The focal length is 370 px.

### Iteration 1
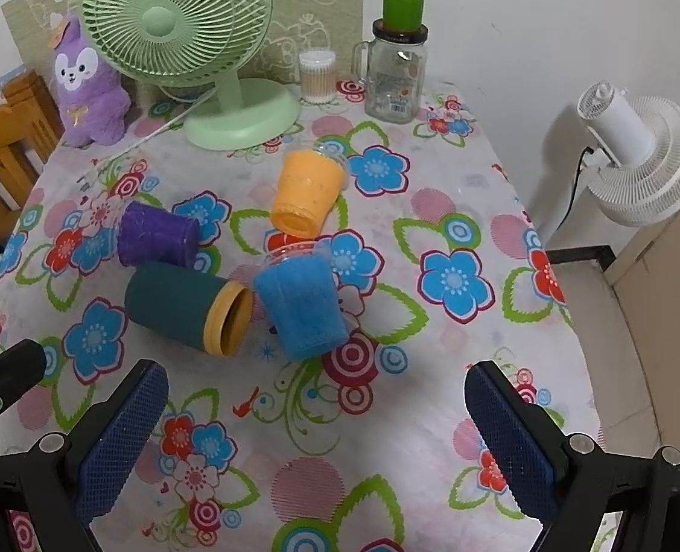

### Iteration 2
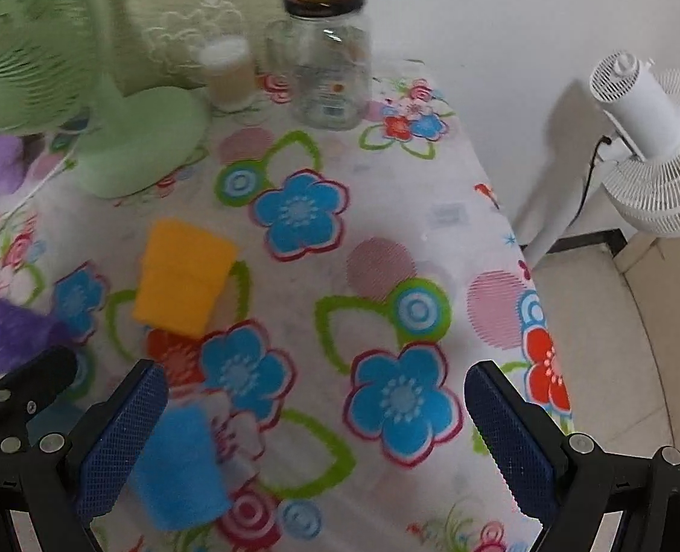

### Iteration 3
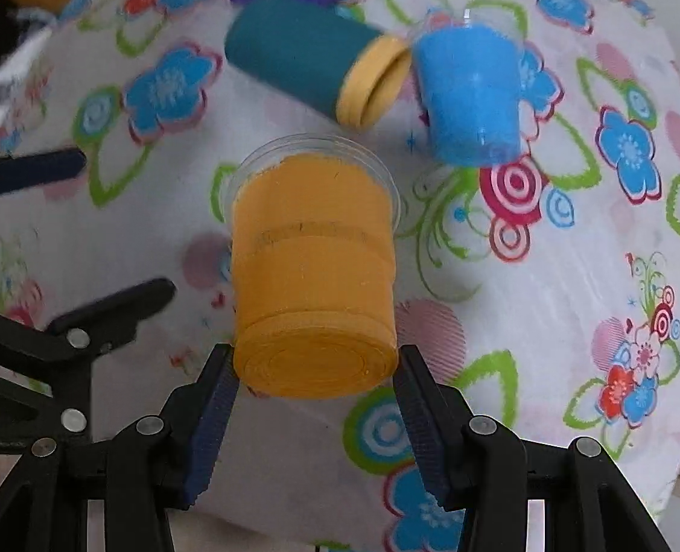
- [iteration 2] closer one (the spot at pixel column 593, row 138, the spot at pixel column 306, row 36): the spot at pixel column 306, row 36
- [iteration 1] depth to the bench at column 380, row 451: 280 millimetres
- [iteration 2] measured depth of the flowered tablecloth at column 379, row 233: 301 millimetres
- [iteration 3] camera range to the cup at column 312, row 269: 109 millimetres
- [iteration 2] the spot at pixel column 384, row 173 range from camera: 331 millimetres
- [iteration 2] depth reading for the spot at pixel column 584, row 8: 356 millimetres
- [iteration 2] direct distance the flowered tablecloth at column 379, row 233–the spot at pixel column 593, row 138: 636 millimetres
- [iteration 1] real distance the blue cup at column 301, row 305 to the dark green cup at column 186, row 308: 95 millimetres
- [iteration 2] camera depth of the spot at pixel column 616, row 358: 939 millimetres
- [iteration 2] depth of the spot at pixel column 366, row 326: 266 millimetres
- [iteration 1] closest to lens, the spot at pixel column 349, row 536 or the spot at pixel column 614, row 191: the spot at pixel column 349, row 536
